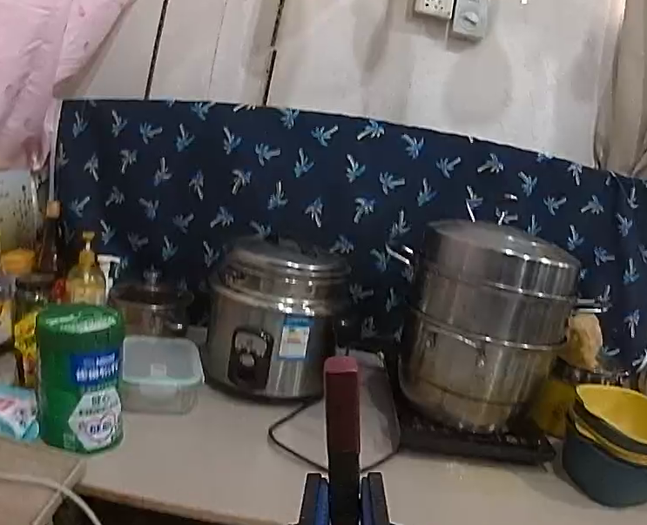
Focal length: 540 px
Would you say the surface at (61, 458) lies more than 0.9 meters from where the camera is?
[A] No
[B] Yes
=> A
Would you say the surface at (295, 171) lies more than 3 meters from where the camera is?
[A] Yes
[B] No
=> B
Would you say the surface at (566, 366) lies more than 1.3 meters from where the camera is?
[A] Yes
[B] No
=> B
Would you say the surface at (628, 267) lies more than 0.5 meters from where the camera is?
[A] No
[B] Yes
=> B
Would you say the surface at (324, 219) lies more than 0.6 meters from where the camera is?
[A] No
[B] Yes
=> B
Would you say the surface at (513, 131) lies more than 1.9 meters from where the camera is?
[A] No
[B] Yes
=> A
